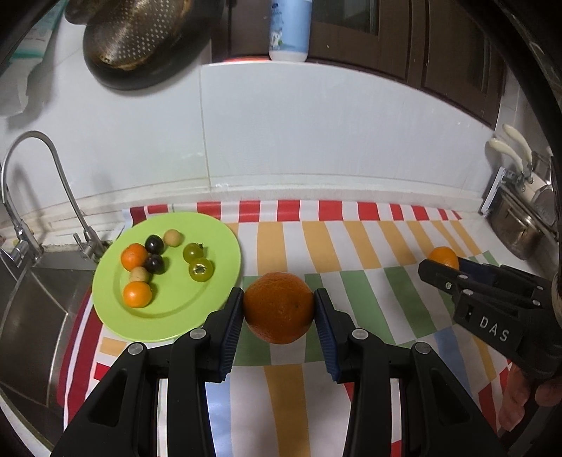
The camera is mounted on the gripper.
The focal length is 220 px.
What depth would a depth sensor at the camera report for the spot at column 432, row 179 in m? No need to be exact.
The depth is 0.37 metres.
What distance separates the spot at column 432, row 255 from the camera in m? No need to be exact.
The spot at column 432, row 255 sits about 0.15 metres away.
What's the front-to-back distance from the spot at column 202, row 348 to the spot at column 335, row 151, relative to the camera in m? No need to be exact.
Looks like 0.26 metres.
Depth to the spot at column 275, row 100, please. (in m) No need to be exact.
About 0.26 metres from the camera.
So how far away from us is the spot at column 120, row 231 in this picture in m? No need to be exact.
Estimated at 0.32 metres.
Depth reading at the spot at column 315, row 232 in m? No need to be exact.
Close to 0.33 metres.
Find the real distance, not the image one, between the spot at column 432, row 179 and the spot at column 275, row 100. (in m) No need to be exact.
Looks like 0.37 metres.
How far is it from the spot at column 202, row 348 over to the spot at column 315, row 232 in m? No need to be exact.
I'd say 0.28 metres.
